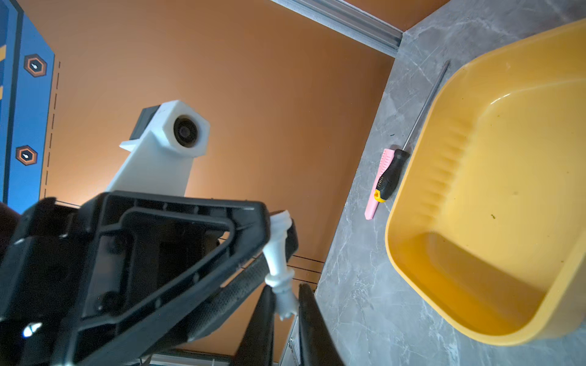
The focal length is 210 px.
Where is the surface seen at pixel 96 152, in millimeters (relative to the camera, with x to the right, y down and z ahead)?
(-481, -59, 520)

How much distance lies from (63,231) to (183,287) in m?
0.066

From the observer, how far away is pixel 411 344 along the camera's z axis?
0.278 m

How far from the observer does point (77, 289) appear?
0.281ft

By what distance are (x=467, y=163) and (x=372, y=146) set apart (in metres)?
0.238

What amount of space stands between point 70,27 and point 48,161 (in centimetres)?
30.2

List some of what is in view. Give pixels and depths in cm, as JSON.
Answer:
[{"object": "yellow tray", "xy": [412, 177], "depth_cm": 27.6}, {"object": "black-handled screwdriver", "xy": [391, 174], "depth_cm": 37.6}]

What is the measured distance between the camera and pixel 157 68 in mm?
502

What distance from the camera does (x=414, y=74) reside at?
0.417 meters

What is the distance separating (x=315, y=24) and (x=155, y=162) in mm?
552

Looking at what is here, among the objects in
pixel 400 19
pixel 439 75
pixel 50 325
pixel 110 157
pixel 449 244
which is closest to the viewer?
pixel 50 325

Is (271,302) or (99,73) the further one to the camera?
(99,73)

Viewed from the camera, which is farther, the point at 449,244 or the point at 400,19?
the point at 400,19

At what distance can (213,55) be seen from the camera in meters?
0.512

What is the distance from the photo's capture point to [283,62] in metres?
0.534

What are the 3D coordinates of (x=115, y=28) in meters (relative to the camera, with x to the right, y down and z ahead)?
(-0.396, -0.323, 0.476)

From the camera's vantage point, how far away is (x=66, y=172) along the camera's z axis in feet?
1.704

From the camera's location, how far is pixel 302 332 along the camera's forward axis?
72 millimetres
